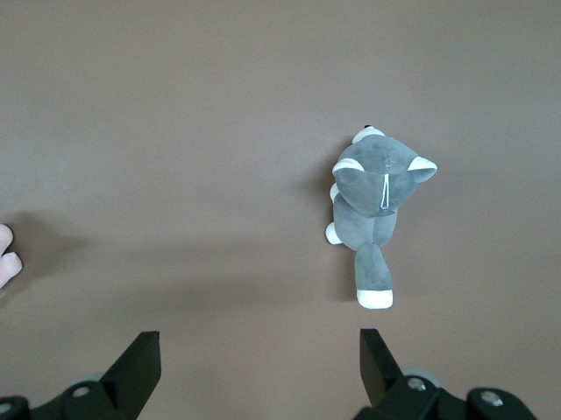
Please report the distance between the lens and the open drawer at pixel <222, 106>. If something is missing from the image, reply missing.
missing
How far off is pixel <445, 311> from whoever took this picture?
621mm.
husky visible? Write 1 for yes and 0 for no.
1
